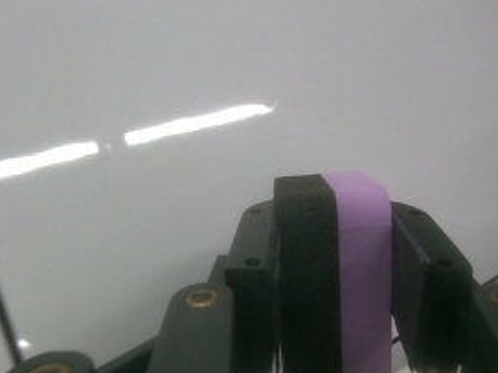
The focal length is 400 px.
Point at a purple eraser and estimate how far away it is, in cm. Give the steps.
Position in the image: (361, 195)
Opposite edges: (340, 302), (390, 298)
Apparent size = √((390 - 340)² + (302 - 298)²) = 50 px
Physical size ≈ 1.2 cm
Distance = focal length · physical size / apparent size = 400 · 1.2 / 50 = 9.6 cm
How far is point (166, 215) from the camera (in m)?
0.18
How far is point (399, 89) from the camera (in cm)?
25.1
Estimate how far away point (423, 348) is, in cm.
7.6
